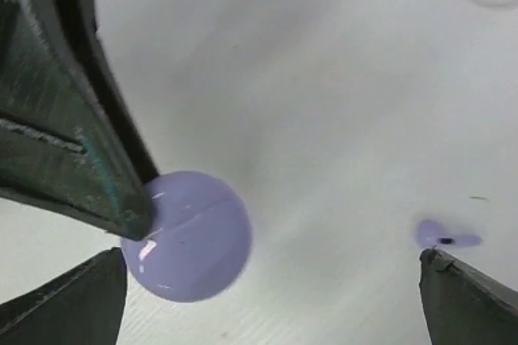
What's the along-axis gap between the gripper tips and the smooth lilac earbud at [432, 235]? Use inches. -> 3.1 in.
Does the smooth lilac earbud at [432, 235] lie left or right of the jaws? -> Right.
